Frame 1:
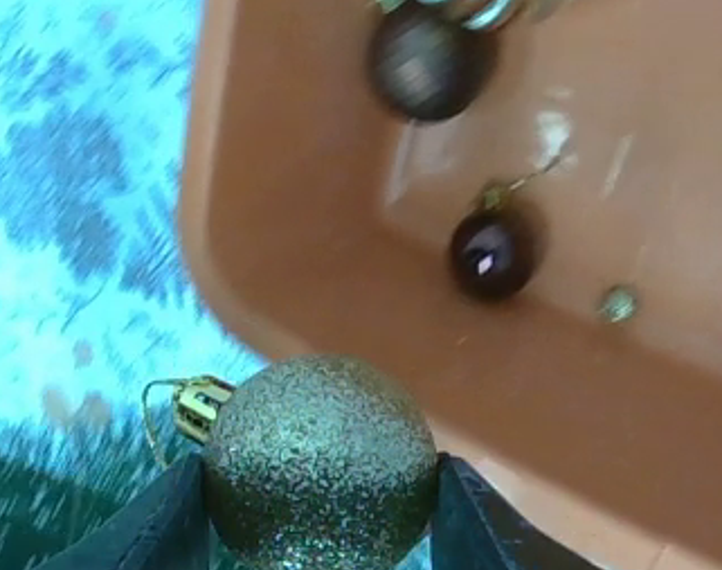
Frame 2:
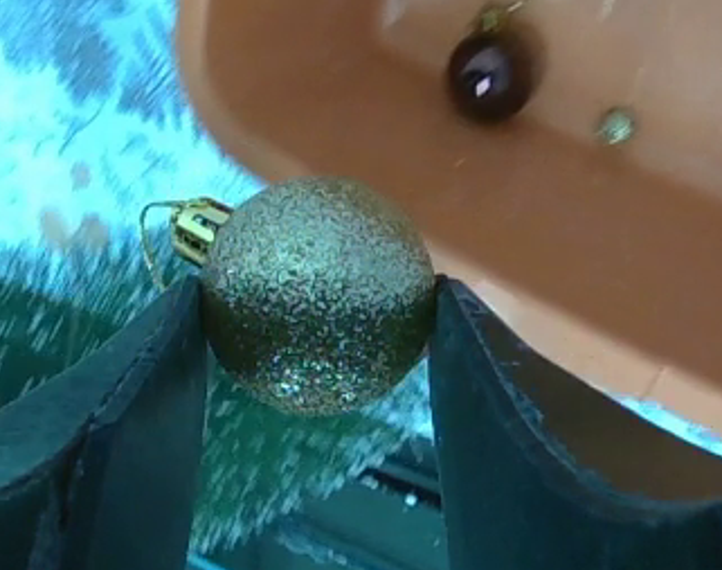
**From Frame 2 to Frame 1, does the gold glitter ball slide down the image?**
yes

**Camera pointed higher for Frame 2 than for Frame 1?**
no

